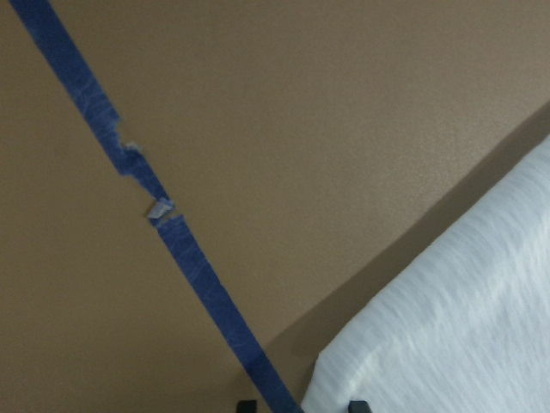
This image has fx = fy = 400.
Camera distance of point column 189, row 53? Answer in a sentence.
The distance from the camera to point column 189, row 53 is 5.6 in.
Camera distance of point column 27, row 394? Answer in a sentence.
The distance from the camera to point column 27, row 394 is 5.6 in.
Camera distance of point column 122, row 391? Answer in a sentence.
The distance from the camera to point column 122, row 391 is 6.0 in.
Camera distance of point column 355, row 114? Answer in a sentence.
The distance from the camera to point column 355, row 114 is 6.4 in.
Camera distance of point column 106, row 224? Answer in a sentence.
The distance from the camera to point column 106, row 224 is 5.6 in.
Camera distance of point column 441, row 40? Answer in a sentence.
The distance from the camera to point column 441, row 40 is 6.6 in.
